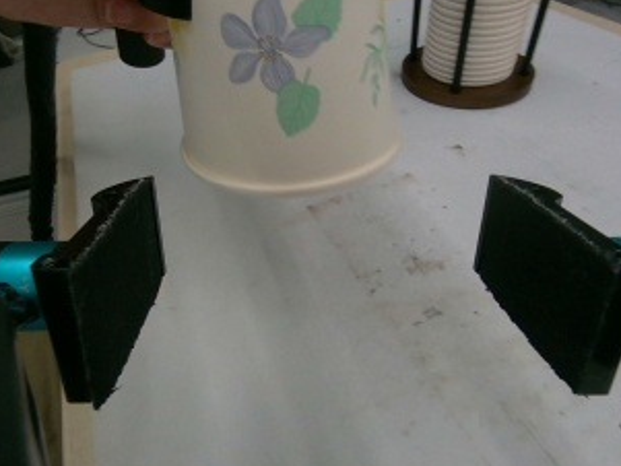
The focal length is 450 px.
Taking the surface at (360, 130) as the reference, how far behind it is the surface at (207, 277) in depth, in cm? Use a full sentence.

How much farther the surface at (207, 277) is than the surface at (360, 130) from the camera: 11.8 cm.

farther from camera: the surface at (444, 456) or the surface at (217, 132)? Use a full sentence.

Between the surface at (444, 456) and the surface at (217, 132), the more distant from the lens is the surface at (444, 456).

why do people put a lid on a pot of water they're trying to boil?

it traps the heat so the water boils faster.

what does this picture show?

a gripper's view of a stained white table with a flowery cream container and a stack of white items in a holder behind it.

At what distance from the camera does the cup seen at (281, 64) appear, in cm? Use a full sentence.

The camera is separated from the cup seen at (281, 64) by 11.2 cm.

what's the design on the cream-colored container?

it has a purple flower with green leaves on it.

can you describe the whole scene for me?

two black gripper pads with teal parts behind them frame a white, smudged tabletop. between them at the top is a cream container with a floral design, and part of a hand shows in the upper left corner. further back there's a stack of white ribbed items in a dark holder with a round brown base.

